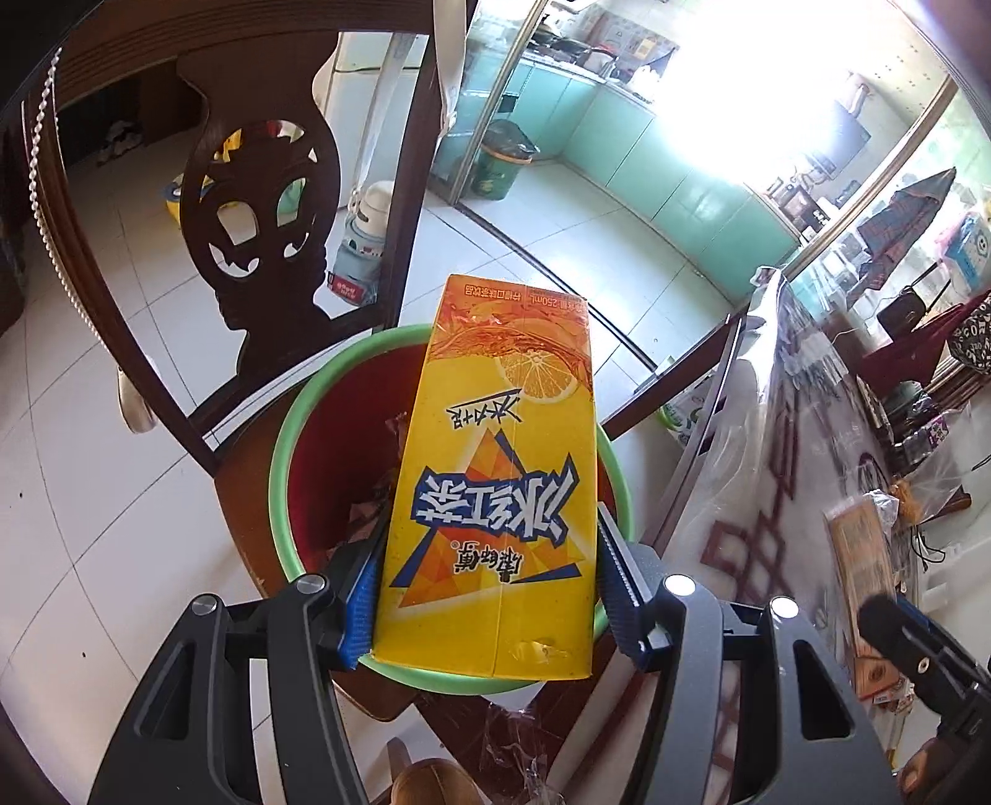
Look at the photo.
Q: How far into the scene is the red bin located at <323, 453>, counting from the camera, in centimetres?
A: 26 cm
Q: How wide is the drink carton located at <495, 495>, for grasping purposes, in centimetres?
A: 5 cm
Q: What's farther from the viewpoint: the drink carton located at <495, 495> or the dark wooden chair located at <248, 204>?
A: the dark wooden chair
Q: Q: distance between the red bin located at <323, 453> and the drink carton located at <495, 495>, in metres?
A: 0.21 m
